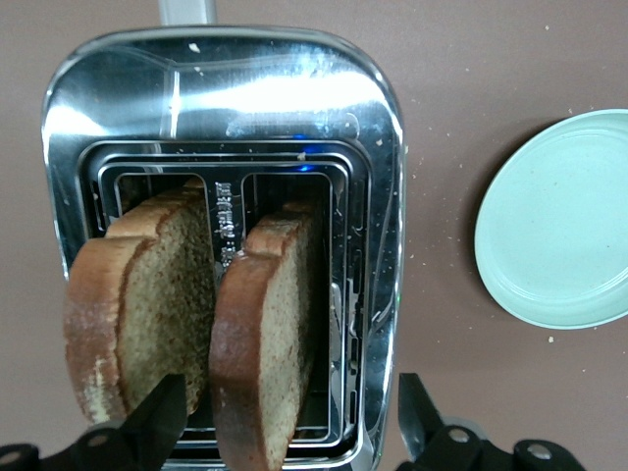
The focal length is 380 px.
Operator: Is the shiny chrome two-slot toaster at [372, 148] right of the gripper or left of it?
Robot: Right
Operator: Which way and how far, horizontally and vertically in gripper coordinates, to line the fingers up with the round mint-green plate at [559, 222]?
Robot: Right: 23.2 centimeters; up: 6.2 centimeters
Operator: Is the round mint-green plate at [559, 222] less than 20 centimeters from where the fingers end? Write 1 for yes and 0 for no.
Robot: 0
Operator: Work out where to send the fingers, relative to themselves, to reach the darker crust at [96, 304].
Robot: Left: 6.2 centimeters; up: 4.4 centimeters; back: 3.6 centimeters
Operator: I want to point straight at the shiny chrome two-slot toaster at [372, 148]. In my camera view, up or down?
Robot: Up
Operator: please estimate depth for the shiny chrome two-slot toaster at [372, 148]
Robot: 15.1 centimeters
